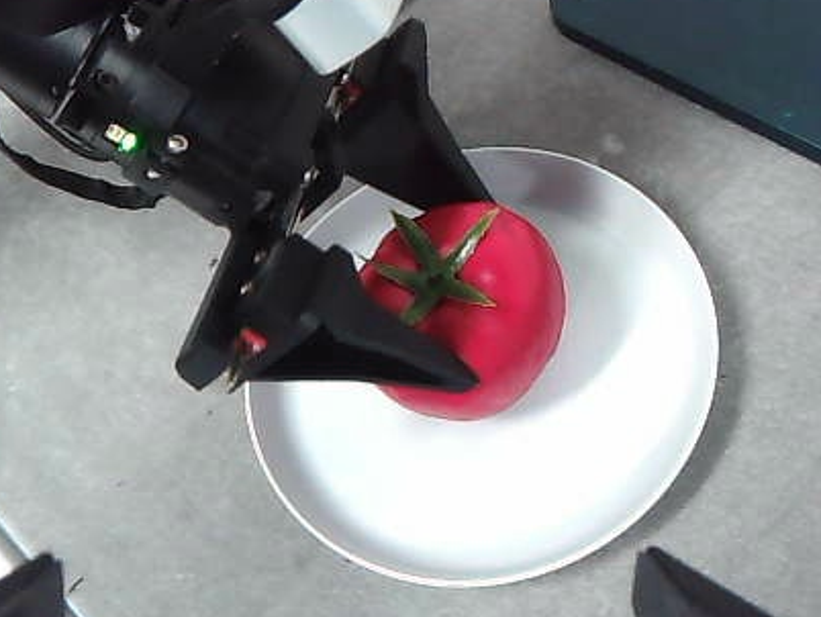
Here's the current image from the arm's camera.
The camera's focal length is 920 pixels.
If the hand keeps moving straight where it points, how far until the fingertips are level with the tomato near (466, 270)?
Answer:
20.3 cm
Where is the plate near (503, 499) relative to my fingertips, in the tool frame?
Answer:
Right 5.8 cm; down 10.3 cm; forward 20.1 cm
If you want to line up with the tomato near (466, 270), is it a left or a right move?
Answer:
Right
